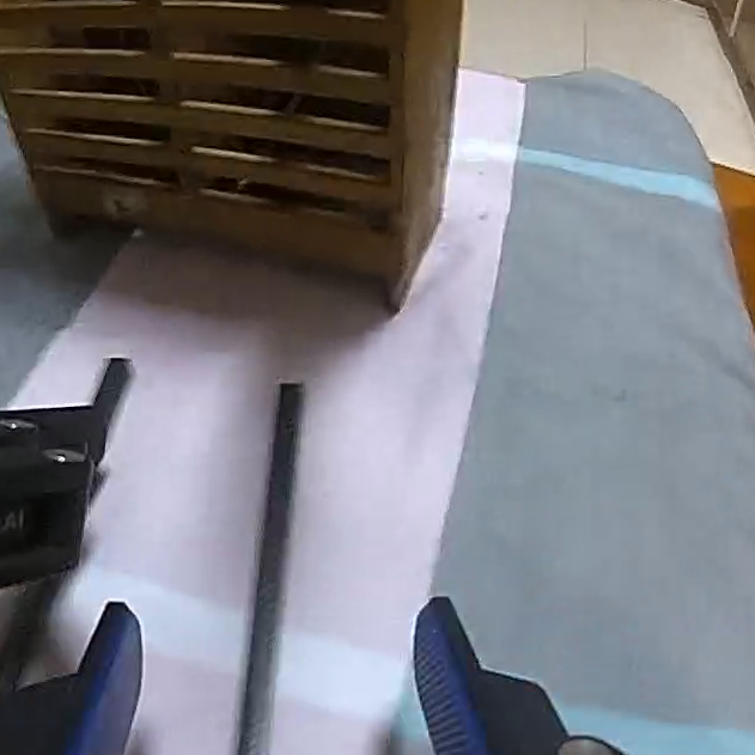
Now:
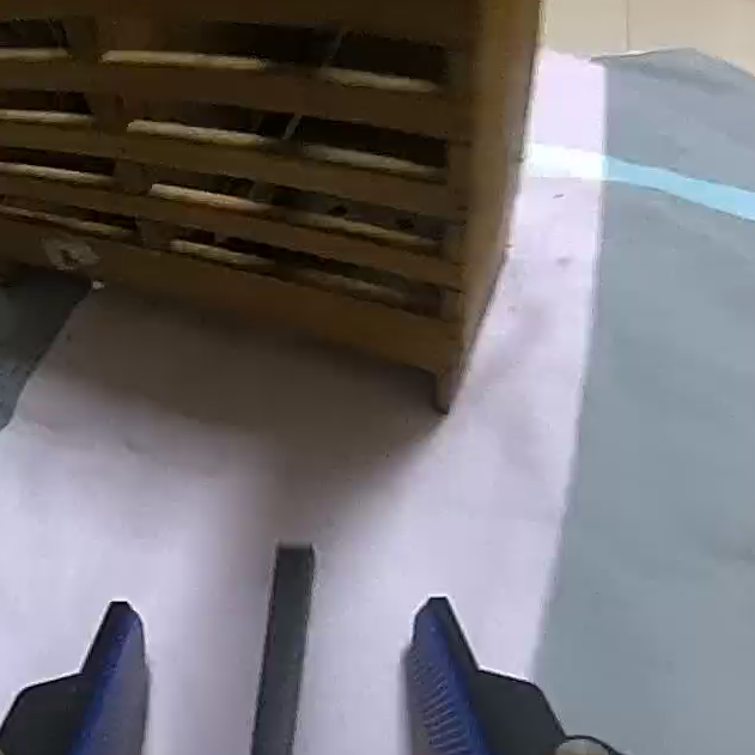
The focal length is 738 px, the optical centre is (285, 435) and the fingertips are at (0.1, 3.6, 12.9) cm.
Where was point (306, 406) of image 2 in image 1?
[295, 307]
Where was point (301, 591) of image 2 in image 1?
[295, 422]
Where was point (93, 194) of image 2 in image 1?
[148, 153]
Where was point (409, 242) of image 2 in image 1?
[369, 180]
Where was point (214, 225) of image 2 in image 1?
[238, 173]
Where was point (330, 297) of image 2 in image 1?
[315, 225]
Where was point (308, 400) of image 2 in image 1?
[296, 303]
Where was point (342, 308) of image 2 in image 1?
[324, 233]
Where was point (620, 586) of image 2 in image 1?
[519, 422]
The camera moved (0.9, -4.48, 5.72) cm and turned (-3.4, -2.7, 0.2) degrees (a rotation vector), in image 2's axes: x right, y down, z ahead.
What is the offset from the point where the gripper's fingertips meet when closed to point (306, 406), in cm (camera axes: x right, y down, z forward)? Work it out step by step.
Match in image 1: (295, 307)
Lens distortion: small
Without the rotation = (295, 307) rotated by (3.4, 2.7, -0.2) degrees = (330, 261)
Shift in y = 261 - 406 = -145 px
Pixels from centre = 261 - 435 = -174 px
Depth = (focal length · move down - pixels from centre · move ahead) / shift = (738 · (-4.48) - (-174) · 5.72) / (-145) = (-3306.24 - (-995.28)) / (-145) = -2310.96 / (-145) = 15.9 cm
Right of the camera = (x - centre x) · depth / focal length = (306 - 285) · 15.9 / 738 = 0.5 cm
Down from the camera = (y - centre y) · depth / focal length = (406 - 435) · 15.9 / 738 = -0.6 cm
Offset = (right, down, depth) - fingertips = (0.5, -0.6, 15.9) - (0.1, 3.6, 12.9) = (0.4, -4.2, 3.0) cm
Between the fingers? no
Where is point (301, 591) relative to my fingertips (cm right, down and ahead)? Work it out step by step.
Match in image 1: (295, 422)
Lens distortion: small
Without the rotation = (295, 422) rotated by (3.4, 2.7, -0.2) degrees = (330, 378)
Shift in y = 378 - 591 = -213 px
Pixels from centre = 378 - 435 = -57 px
Depth = (focal length · move down - pixels from centre · move ahead) / shift = (738 · (-4.48) - (-57) · 5.72) / (-213) = (-3306.24 - (-326.04)) / (-213) = -2980.2 / (-213) = 14.0 cm
Right of the camera = (x - centre x) · depth / focal length = (301 - 285) · 14.0 / 738 = 0.3 cm
Down from the camera = (y - centre y) · depth / focal length = (591 - 435) · 14.0 / 738 = 3.0 cm
Offset = (right, down, depth) - fingertips = (0.3, 3.0, 14.0) - (0.1, 3.6, 12.9) = (0.2, -0.6, 1.1) cm
Between the fingers? maybe
